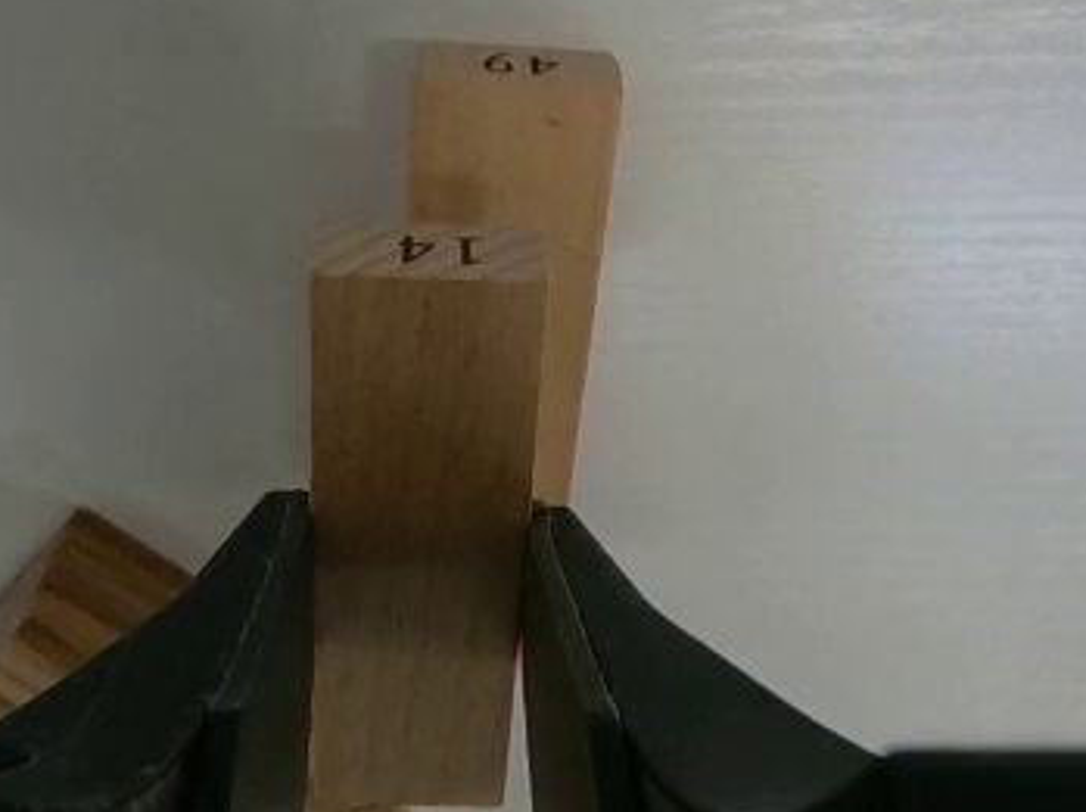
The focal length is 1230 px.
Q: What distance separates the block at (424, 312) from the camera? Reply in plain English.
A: The camera sees the block at (424, 312) at a depth of 120 millimetres.
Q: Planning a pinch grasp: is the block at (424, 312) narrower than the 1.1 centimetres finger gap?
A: no
